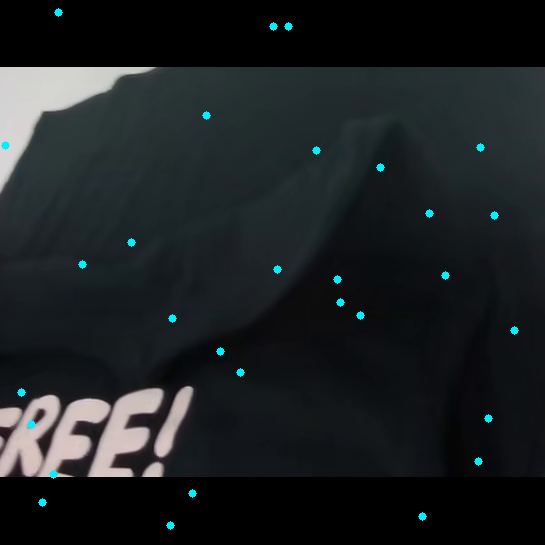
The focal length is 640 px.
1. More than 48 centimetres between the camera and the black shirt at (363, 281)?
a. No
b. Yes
a. No
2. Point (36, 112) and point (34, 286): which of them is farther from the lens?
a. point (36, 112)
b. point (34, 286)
a. point (36, 112)
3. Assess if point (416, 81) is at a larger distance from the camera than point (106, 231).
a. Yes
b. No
b. No
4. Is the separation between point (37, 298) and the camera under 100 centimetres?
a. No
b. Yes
b. Yes
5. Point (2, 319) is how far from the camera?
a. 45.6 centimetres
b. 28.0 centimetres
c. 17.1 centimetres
a. 45.6 centimetres
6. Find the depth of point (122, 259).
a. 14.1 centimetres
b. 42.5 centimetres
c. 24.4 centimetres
b. 42.5 centimetres
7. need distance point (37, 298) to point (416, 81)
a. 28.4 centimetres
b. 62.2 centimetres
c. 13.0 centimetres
a. 28.4 centimetres
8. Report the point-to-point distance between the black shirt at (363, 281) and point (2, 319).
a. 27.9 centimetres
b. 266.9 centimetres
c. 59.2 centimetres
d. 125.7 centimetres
a. 27.9 centimetres
